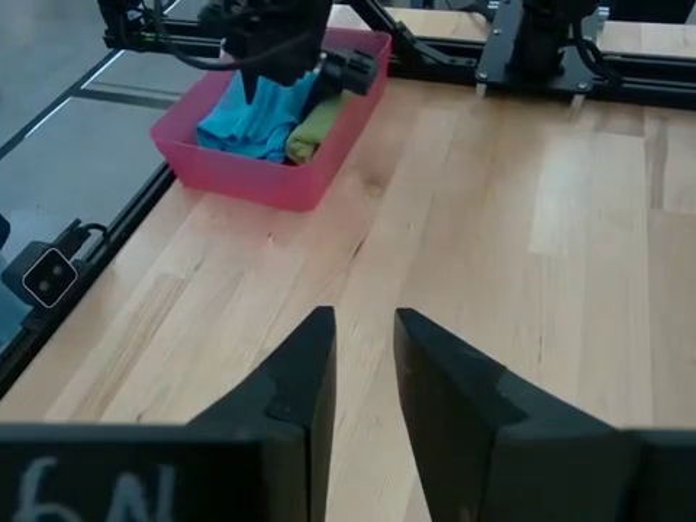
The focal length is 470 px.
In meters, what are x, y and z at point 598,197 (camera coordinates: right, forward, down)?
(0.240, 0.475, -0.061)

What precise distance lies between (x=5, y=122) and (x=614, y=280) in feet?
9.463

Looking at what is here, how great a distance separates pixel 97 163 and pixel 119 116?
0.371 meters

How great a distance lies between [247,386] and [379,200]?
16.97 inches

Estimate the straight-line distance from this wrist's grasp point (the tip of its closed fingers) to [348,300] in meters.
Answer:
0.305

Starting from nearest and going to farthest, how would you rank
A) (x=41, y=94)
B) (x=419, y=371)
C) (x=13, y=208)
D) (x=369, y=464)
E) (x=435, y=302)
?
1. (x=419, y=371)
2. (x=369, y=464)
3. (x=435, y=302)
4. (x=13, y=208)
5. (x=41, y=94)

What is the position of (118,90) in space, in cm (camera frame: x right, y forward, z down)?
(-124.4, 244.5, -92.3)

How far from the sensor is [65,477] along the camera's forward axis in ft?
0.111

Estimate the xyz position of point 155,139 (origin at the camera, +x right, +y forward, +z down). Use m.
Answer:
(-0.203, 0.481, -0.128)

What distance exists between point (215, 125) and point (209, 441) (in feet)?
1.713

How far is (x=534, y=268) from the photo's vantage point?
42.6 cm

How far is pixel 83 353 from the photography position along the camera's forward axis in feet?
1.282

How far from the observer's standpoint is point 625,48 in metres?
0.628

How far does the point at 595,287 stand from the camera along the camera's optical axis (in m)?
0.410

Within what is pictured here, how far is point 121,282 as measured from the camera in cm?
43.9

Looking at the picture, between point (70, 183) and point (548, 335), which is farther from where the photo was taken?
point (70, 183)

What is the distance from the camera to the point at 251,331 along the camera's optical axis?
0.399m

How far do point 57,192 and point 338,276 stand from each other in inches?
78.54

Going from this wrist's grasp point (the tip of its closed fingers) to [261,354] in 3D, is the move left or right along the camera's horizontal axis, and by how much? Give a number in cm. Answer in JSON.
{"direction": "left", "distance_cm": 7.3}

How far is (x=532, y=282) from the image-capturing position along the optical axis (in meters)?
0.417

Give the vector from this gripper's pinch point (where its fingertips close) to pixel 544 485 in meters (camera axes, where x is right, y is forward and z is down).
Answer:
(0.020, -0.058, 0.006)

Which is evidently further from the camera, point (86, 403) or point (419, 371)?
point (86, 403)

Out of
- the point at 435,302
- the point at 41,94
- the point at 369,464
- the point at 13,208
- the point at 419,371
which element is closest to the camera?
the point at 419,371

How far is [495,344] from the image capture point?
382mm

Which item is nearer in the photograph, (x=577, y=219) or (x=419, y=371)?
(x=419, y=371)

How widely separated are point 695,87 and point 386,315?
0.449 metres

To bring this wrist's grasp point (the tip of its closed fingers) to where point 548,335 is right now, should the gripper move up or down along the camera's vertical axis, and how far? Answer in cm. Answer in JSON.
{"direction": "down", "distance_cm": 4.0}
